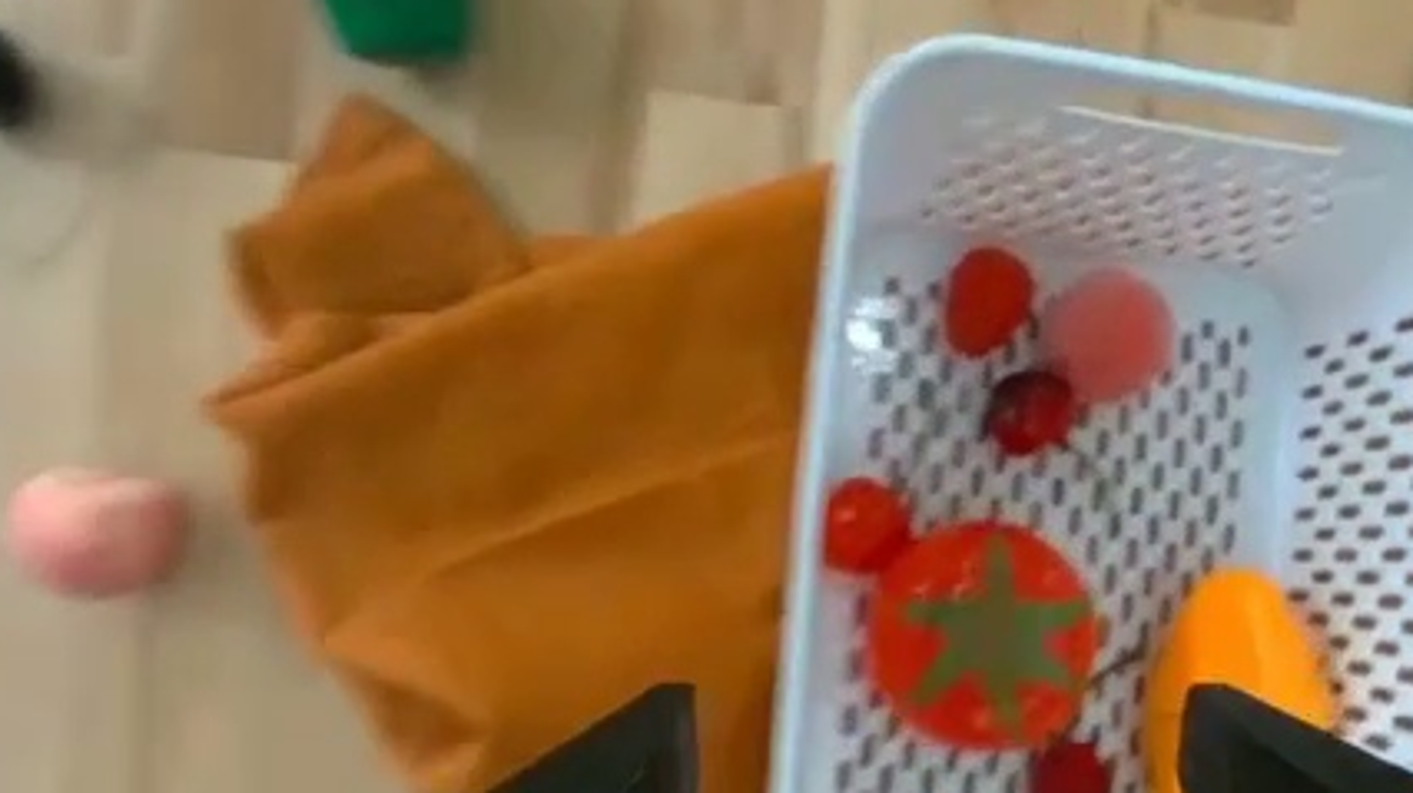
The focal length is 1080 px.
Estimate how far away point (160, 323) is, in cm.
27.0
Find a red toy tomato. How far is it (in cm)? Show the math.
Pixel: (983, 625)
Endpoints: (870, 635), (1096, 635)
Span in the image = 1096 − 870 = 226 px
Real span ≈ 5.1 cm
Distance = focal length × real span ÷ span in the image = 1080 × 5.1 ÷ 226 = 24.4 cm
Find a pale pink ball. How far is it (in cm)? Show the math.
Pixel: (94, 522)
Endpoints: (97, 472), (97, 595)
Span in the image = 595 − 472 = 123 px
Real span ≈ 2.9 cm
Distance = focal length × real span ÷ span in the image = 1080 × 2.9 ÷ 123 = 25.5 cm
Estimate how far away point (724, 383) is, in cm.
27.3
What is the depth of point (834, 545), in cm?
26.0
